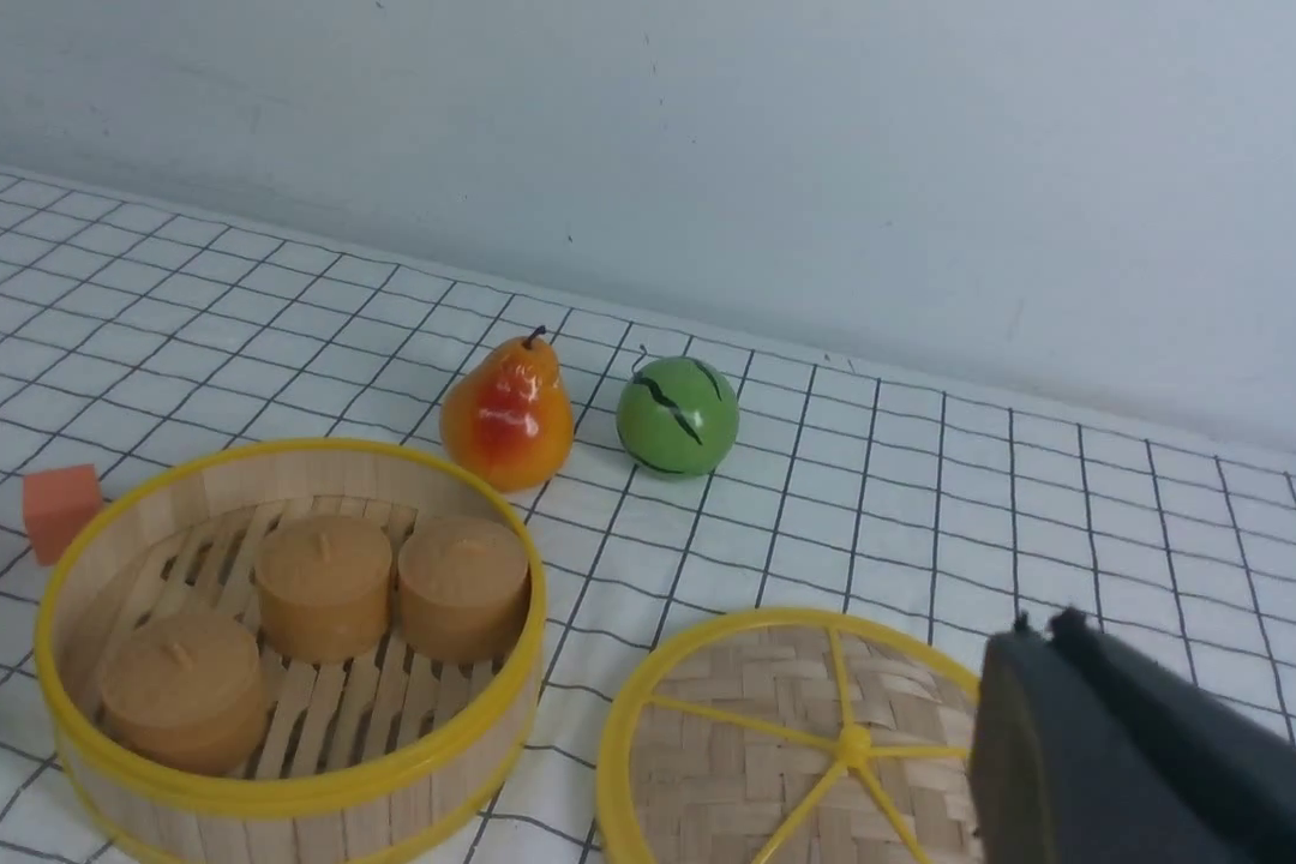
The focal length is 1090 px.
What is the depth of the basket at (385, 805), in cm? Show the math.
Physical span ~ 20.6 cm
Opposite edges: (35, 651), (540, 651)
Span in pixels = 540 - 35 = 505 px
Depth = focal length * physical span / span in pixels = 1090 * 20.6 / 505 = 44.5 cm
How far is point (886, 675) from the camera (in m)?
0.55
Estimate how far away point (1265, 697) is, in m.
0.60
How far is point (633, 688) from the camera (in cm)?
54.2
